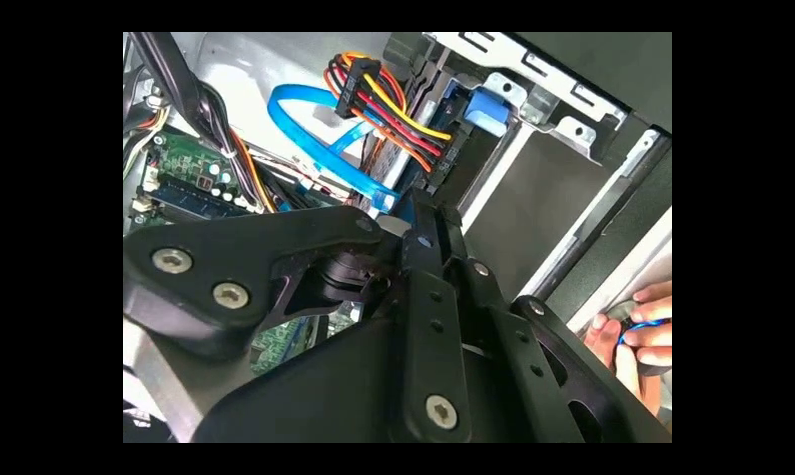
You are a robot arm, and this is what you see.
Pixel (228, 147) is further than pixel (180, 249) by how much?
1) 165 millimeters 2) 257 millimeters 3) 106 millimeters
1)
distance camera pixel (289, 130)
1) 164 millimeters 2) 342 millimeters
1)
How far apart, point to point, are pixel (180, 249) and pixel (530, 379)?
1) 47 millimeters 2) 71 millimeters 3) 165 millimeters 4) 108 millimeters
2)
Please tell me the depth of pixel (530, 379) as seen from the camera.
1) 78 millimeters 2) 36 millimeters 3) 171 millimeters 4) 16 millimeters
1)
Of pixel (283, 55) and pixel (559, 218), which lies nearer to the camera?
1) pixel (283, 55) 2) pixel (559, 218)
2)
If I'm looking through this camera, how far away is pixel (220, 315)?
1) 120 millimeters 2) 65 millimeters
2)
